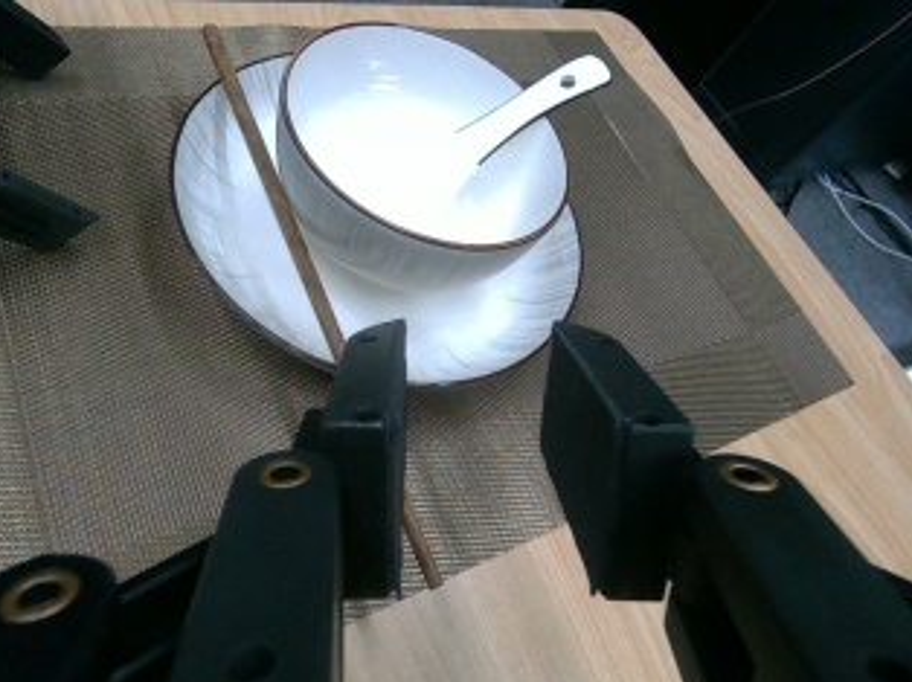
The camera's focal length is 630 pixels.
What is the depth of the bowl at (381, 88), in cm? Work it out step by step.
True size ≈ 11.4 cm
Opposite edges: (277, 158), (562, 158)
Size in pixels = 562 − 277 = 285 px
Distance from the camera = focal length × true size ÷ size in pixels = 630 × 11.4 ÷ 285 = 25.2 cm
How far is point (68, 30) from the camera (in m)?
0.30
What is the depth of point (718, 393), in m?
0.32
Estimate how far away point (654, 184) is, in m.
0.39
